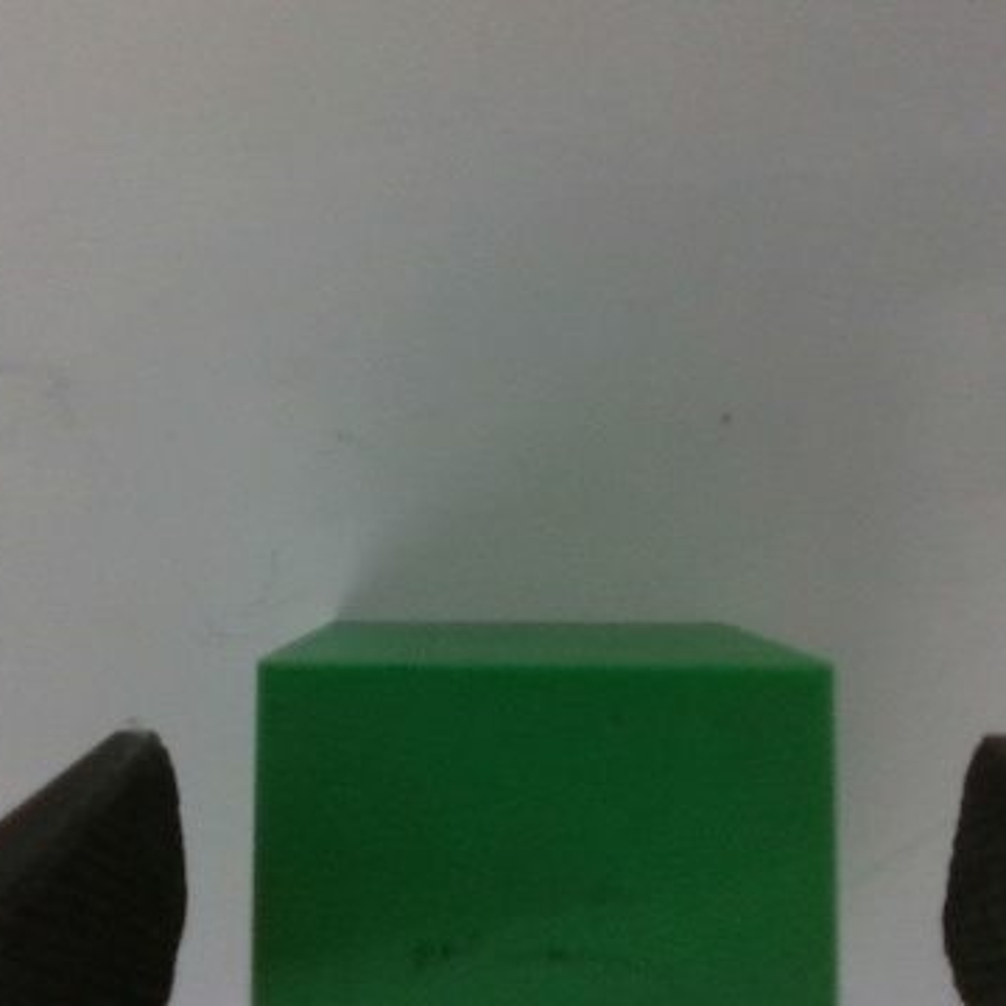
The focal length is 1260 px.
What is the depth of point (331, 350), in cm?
15.8
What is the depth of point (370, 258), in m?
0.158
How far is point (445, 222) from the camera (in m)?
0.158
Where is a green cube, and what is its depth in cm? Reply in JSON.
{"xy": [546, 786], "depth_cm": 11.6}
